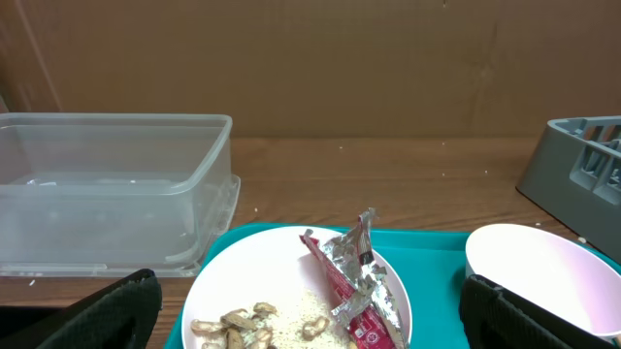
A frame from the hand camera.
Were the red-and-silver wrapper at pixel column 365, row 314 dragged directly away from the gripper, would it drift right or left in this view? right
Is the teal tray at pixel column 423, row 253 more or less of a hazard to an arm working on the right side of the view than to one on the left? more
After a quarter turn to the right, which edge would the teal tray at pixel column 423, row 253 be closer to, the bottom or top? bottom
